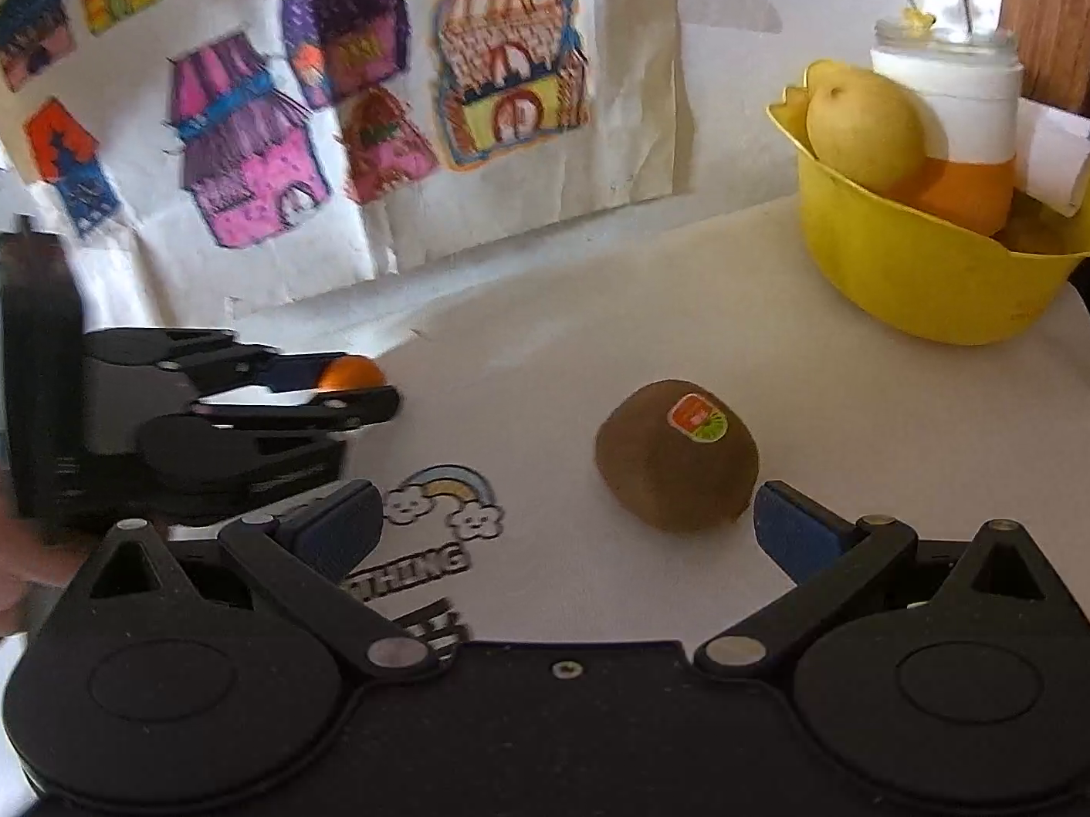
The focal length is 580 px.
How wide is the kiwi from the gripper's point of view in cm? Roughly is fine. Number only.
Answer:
6
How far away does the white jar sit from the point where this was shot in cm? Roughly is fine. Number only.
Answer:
20
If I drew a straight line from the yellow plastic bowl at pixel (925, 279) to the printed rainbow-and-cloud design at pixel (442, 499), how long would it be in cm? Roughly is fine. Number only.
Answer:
24
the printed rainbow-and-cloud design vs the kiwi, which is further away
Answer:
printed rainbow-and-cloud design
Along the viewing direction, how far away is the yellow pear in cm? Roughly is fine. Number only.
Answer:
20
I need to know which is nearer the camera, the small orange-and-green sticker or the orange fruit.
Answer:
small orange-and-green sticker
